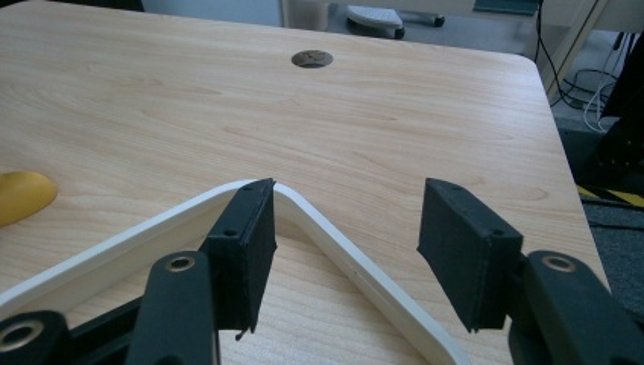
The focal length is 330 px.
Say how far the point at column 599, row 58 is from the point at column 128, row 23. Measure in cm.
209.3 cm
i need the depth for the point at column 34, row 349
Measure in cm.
4.9 cm
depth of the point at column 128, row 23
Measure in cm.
48.2 cm
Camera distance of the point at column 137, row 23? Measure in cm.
48.2 cm
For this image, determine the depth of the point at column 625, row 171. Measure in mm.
1102 mm
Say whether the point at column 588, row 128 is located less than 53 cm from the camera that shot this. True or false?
false
